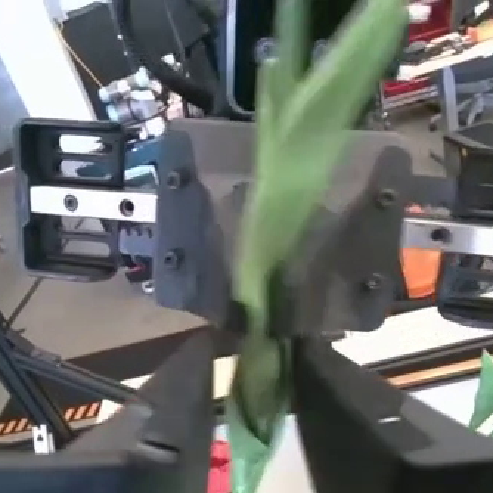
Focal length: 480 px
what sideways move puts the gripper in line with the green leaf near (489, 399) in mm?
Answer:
Right 190 millimeters.
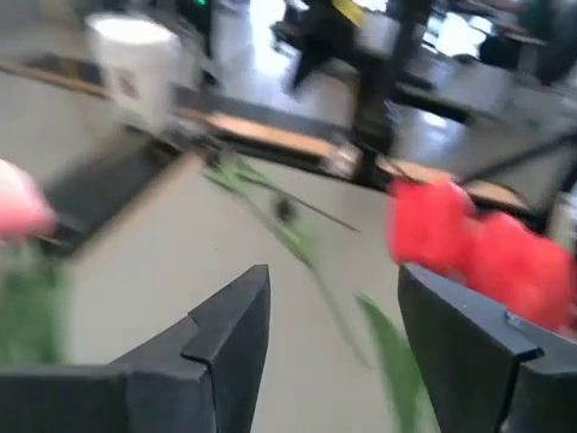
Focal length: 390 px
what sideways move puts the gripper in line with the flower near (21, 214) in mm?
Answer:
Left 162 millimeters.
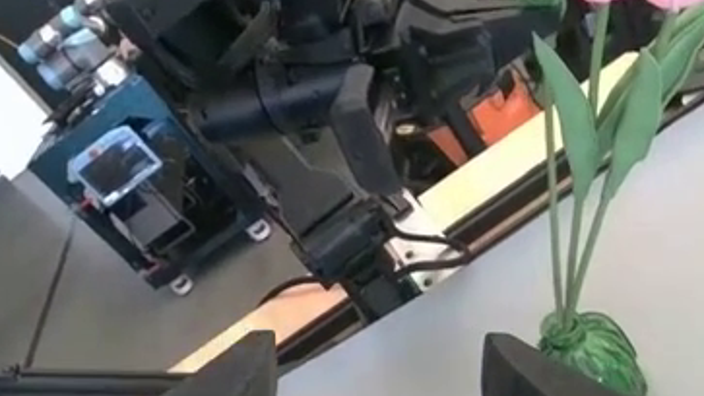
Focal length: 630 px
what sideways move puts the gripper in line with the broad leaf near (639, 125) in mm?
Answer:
Right 127 millimeters.
